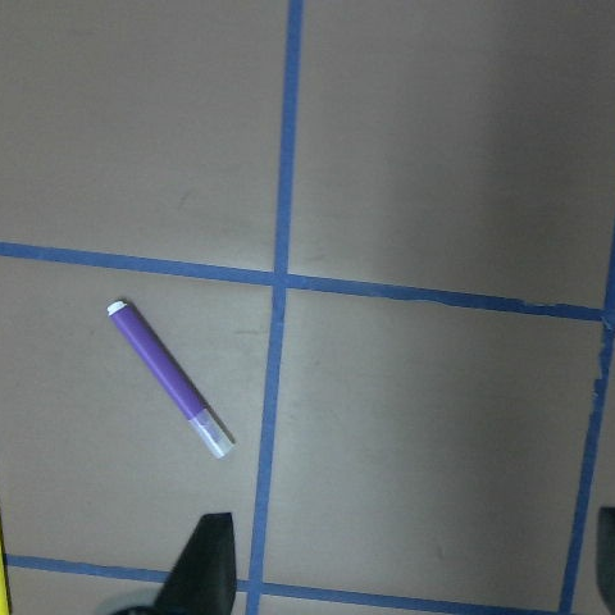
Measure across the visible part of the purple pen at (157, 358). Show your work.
Real size ≈ 13.4 cm
Edge pixels: (115, 302), (226, 451)
Size in pixels = √((226 - 115)² + (451 - 302)²) = 186 px
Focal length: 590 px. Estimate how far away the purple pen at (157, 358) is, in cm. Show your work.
Depth = focal length · real size / size in pixels = 590 · 13.4 / 186 = 42.5 cm
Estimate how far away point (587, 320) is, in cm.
43.3
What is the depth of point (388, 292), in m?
0.43
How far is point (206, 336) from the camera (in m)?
0.43
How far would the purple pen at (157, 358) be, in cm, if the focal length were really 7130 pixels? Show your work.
Depth = focal length · real size / size in pixels = 7130 · 13.4 / 186 = 513.7 cm
